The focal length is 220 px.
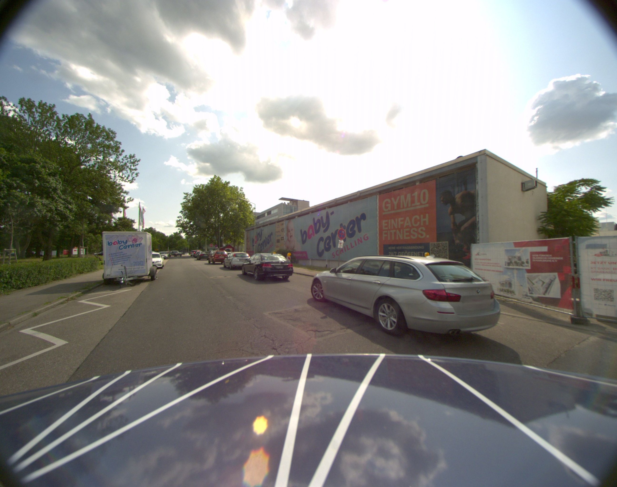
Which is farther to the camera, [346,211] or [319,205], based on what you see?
[319,205]

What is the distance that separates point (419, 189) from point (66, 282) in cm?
2198

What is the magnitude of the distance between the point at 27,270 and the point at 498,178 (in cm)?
2356

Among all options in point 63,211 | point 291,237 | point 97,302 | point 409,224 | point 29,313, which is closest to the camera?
point 29,313

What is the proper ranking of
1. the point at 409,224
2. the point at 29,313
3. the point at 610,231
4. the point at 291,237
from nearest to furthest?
1. the point at 29,313
2. the point at 409,224
3. the point at 291,237
4. the point at 610,231

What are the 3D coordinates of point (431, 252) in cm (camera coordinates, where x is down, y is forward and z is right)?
(48, 1504, 843)

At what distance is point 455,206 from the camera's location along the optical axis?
45.1ft

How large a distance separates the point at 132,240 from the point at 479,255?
48.6 feet

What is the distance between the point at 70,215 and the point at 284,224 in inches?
952

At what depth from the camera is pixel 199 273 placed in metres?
15.9

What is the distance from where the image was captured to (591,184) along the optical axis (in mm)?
17739

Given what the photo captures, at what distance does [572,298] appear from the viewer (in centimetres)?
507

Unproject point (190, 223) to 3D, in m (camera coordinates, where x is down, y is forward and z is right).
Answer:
(-5.91, 56.16, -30.91)

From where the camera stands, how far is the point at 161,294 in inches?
331

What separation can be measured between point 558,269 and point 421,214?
10874 millimetres

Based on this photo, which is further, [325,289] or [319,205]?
[319,205]

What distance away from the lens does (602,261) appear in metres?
4.71

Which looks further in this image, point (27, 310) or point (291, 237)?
point (291, 237)

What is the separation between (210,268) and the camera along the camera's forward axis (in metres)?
19.6

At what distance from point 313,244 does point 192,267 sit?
1384cm

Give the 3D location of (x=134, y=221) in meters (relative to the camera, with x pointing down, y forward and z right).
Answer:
(-4.93, 43.82, -35.37)

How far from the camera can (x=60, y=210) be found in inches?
795

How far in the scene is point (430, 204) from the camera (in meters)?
15.1
